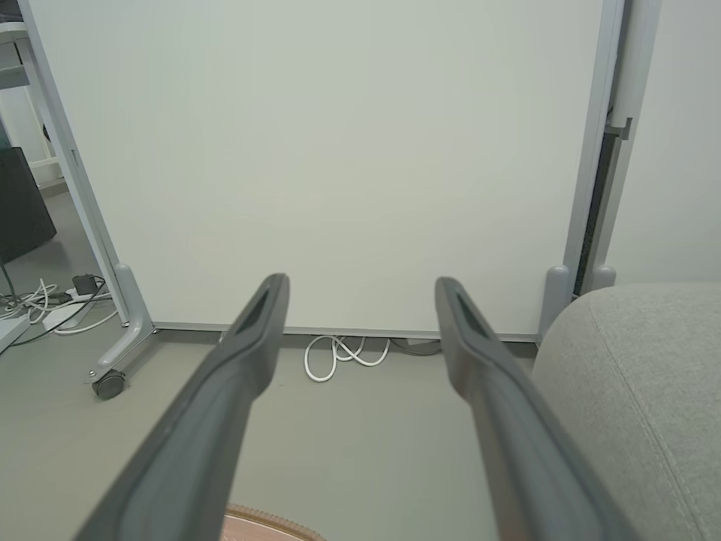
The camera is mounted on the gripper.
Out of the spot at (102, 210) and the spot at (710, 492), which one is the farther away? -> the spot at (102, 210)
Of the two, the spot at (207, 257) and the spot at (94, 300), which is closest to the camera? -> the spot at (207, 257)
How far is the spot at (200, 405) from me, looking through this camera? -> 0.068 meters
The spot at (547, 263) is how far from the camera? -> 0.695 meters
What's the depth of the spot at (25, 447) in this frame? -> 0.713 meters
